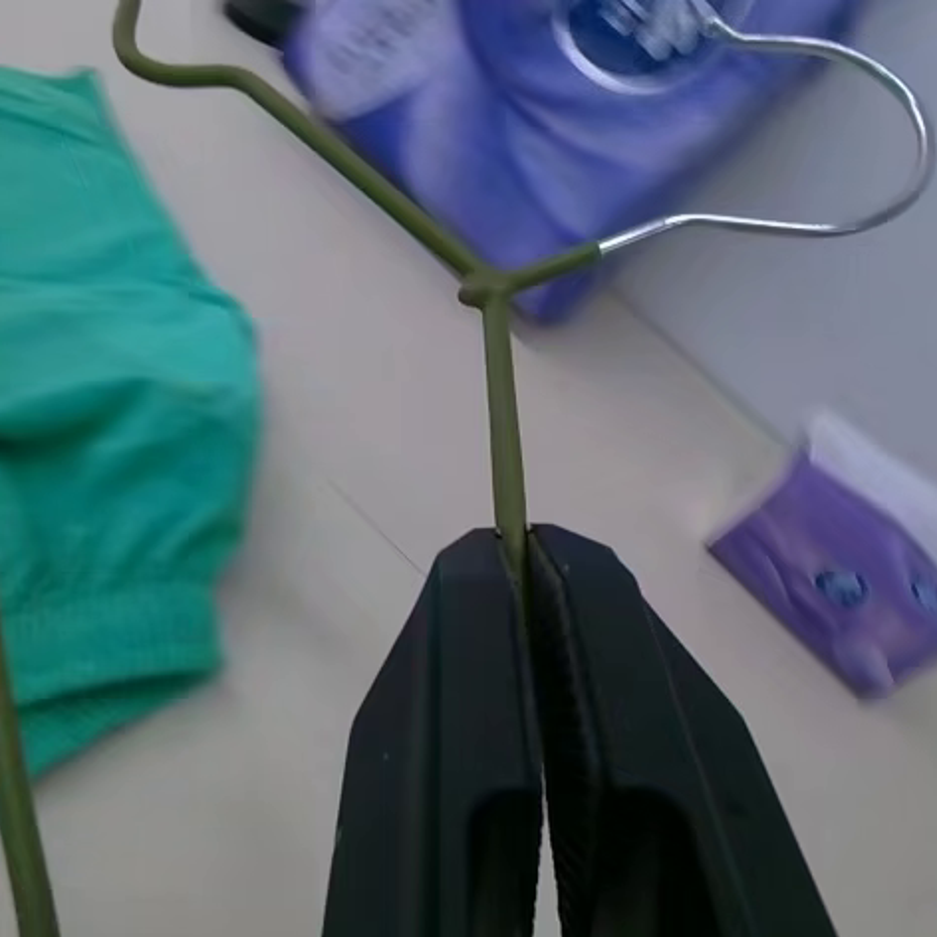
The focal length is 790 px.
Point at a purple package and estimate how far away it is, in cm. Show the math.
Location: (824, 550)
Edge pixels: (798, 636), (928, 483)
Apparent size = sqrt((928 - 798)**2 + (636 - 483)**2) = 201 px
Physical size ~ 11.0 cm
Distance = focal length * physical size / apparent size = 790 * 11.0 / 201 = 43.2 cm
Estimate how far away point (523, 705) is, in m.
0.065
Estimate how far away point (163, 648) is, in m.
0.208
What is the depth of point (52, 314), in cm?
25.8
